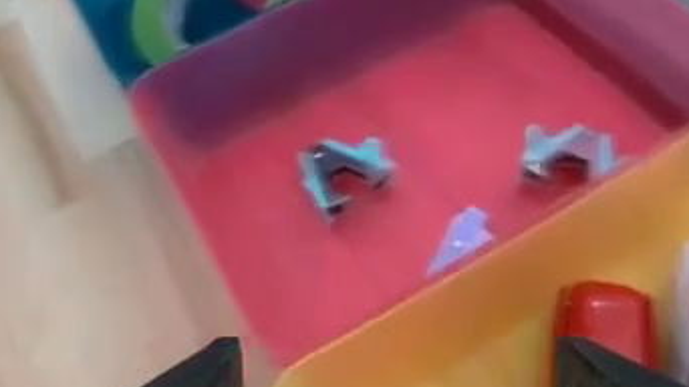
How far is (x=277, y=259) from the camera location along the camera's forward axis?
1.138 feet

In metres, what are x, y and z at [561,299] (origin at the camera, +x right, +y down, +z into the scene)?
(0.090, 0.044, 0.269)

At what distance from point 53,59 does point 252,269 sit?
0.804ft

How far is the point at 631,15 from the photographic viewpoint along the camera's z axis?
35.4 cm

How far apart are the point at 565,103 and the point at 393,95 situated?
99 millimetres

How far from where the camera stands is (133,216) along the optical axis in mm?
378

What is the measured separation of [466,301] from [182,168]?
0.18 meters

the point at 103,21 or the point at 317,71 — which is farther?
the point at 103,21

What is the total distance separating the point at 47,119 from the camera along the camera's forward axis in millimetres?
438

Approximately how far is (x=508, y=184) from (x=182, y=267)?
0.596ft

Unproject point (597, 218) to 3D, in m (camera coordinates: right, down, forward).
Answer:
(0.107, 0.011, 0.277)

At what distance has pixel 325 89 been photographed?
16.11 inches

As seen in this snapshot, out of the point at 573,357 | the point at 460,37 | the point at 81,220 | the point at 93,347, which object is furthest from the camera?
the point at 460,37

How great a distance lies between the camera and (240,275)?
34.5 centimetres

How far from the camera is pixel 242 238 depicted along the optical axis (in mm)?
358

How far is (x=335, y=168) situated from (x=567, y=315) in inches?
5.84

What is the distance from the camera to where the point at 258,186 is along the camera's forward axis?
1.238 ft

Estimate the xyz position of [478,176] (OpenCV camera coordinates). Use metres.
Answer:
(0.073, -0.009, 0.358)

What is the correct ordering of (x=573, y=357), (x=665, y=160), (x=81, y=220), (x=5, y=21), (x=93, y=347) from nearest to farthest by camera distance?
(x=573, y=357) < (x=665, y=160) < (x=93, y=347) < (x=81, y=220) < (x=5, y=21)

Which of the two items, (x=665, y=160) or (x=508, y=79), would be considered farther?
(x=508, y=79)

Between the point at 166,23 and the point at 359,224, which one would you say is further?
the point at 166,23

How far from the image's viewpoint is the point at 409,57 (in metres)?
0.42

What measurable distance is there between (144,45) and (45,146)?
0.09 m
